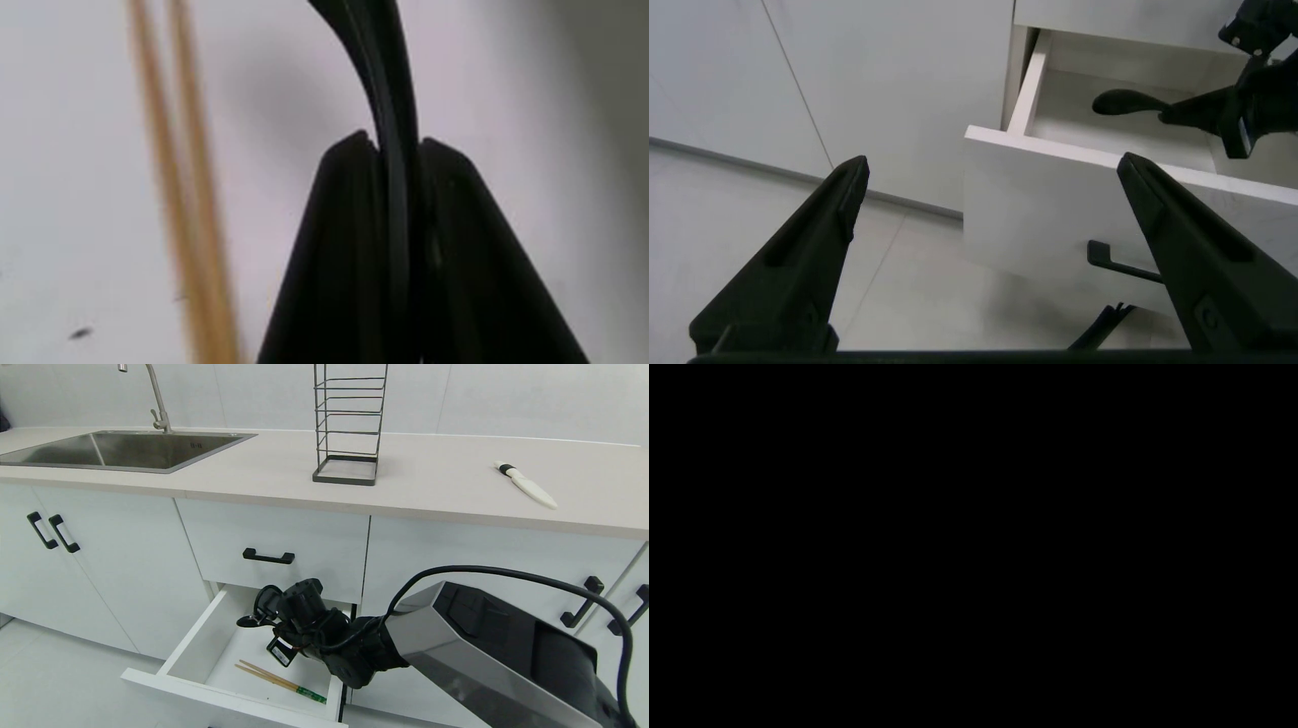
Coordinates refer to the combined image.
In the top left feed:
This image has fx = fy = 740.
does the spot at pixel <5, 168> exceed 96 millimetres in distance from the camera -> yes
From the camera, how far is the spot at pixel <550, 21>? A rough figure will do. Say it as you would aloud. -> two hundred seventy millimetres
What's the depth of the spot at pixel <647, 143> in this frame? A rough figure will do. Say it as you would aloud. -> two hundred sixty-six millimetres
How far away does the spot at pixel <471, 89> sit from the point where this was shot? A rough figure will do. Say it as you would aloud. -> two hundred sixty millimetres
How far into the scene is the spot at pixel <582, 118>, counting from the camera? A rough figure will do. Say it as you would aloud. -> two hundred sixty-four millimetres
